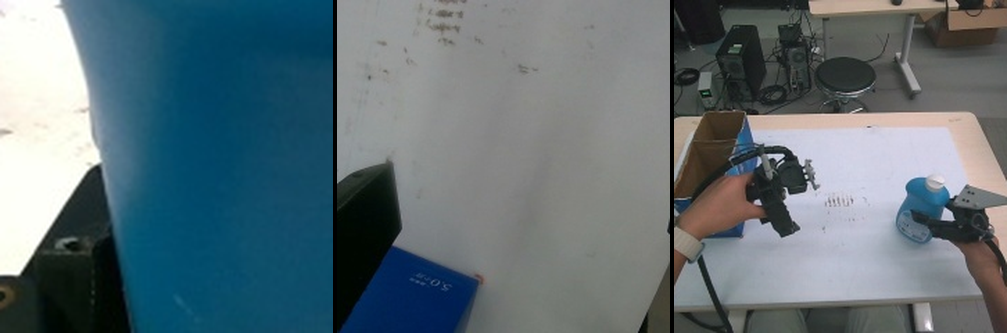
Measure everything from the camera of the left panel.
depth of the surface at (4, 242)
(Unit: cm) About 24.2 cm from the camera.
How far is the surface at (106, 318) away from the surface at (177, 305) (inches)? About 0.8 in, straight-line.
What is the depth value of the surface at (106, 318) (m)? Depth: 0.081 m.
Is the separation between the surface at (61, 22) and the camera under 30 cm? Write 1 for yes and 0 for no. 0
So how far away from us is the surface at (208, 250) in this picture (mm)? Roughly 56 mm.
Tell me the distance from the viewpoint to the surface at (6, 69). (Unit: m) Maybe 0.347 m.
